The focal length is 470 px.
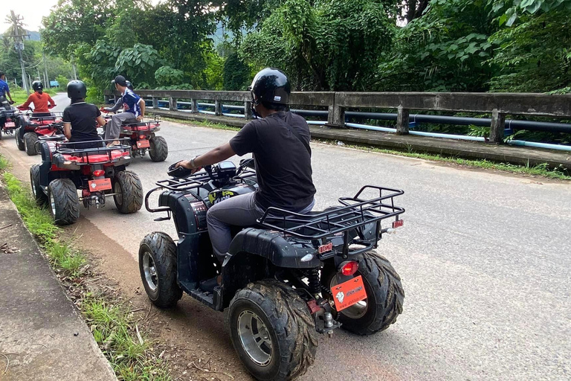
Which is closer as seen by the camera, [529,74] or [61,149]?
[61,149]

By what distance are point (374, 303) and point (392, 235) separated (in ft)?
7.38

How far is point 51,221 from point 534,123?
8.50 m

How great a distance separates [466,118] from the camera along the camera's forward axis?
10.4 meters

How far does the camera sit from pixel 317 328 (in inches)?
115

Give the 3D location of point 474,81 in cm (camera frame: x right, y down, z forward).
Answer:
(555, -320, 1369)

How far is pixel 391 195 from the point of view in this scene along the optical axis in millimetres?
3016

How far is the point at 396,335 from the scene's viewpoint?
3.38 meters

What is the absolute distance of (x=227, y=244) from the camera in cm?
336

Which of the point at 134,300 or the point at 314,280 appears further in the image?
the point at 134,300

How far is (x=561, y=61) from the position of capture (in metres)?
9.42

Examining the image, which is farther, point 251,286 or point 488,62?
point 488,62

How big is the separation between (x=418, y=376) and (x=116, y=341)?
6.63ft

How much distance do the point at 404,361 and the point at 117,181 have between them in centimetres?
505

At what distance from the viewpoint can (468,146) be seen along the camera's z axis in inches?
375

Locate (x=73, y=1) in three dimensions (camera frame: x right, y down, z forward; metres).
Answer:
(-13.31, -11.86, 29.34)

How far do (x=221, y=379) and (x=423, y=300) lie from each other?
1815mm

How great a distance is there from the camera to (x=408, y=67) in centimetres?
1452

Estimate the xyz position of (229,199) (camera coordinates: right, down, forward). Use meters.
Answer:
(-0.40, 0.07, 3.32)

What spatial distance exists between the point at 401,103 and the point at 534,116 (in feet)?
9.32

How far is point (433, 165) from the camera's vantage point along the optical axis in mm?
8977

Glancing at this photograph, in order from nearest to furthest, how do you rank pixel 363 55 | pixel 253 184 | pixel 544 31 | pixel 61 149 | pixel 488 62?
pixel 253 184 < pixel 61 149 < pixel 544 31 < pixel 488 62 < pixel 363 55

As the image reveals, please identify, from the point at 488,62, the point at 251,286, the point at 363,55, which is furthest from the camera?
the point at 363,55
